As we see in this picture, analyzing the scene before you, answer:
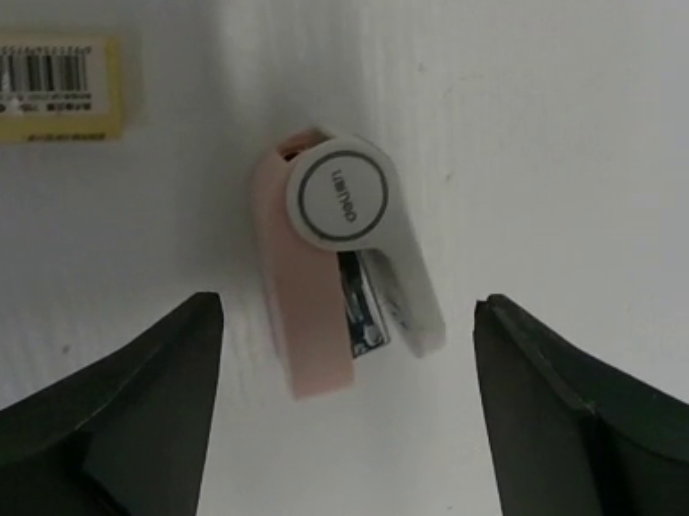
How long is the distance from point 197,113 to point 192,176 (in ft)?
0.05

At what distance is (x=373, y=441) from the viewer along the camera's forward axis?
0.21 metres

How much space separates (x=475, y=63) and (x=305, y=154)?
5.9 centimetres

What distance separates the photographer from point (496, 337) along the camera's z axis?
5.13 inches

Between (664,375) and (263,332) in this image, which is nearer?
(263,332)

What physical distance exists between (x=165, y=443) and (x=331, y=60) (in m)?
0.10

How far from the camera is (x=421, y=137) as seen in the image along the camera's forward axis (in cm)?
18.4

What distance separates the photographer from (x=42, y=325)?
0.17 m

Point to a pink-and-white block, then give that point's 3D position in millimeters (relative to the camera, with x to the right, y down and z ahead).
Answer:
(328,260), at (-4, 0, 163)

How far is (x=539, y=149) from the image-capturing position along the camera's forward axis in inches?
7.70

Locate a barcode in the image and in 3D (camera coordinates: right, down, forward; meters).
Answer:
(40, 85), at (-0.063, -0.036, 0.145)

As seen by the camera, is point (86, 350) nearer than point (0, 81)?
No

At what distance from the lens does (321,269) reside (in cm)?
16.3

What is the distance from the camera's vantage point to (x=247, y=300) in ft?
0.60

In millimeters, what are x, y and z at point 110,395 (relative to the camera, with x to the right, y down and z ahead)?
(-31, 18, 95)

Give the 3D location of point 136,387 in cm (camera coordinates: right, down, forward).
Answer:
(-2.8, 1.8, 9.8)

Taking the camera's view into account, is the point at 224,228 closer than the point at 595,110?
Yes

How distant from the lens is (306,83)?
0.564 feet

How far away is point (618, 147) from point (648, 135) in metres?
0.01
